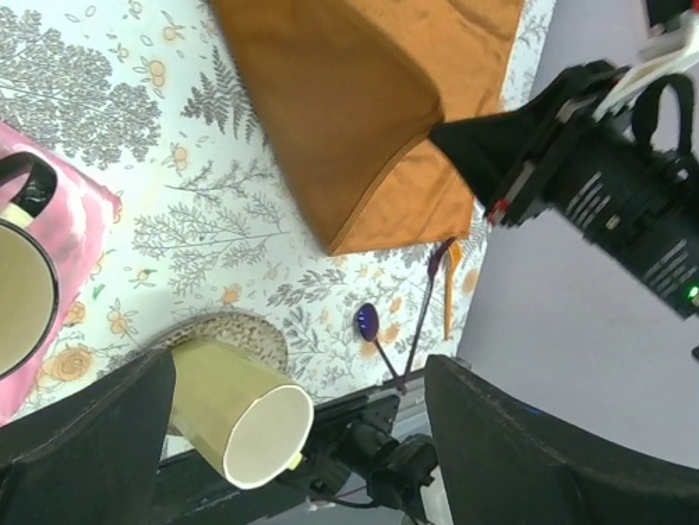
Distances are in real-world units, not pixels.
Input: Can you estimate how far point column 490, row 339 is from point column 416, row 444? Reply in plain English.
Output: Somewhere around 296 millimetres.
Input: dist point column 302, row 457 to point column 258, row 415? Reply in plain English.
Output: About 260 millimetres, straight-line.
Input: How far is point column 137, row 159 located from point column 262, row 450? Reply in plain English.
Output: 225 millimetres
Input: Find the distance between point column 302, row 457 and the camera. Reply in plain English.
Output: I'd estimate 617 millimetres.
Input: How much more depth does point column 403, row 328 have than point column 258, row 415? Reply in plain English.
Output: The gap is 327 millimetres.
Input: is the camera less than 400 millimetres away from point column 416, row 444
(Y/N)
Output: N
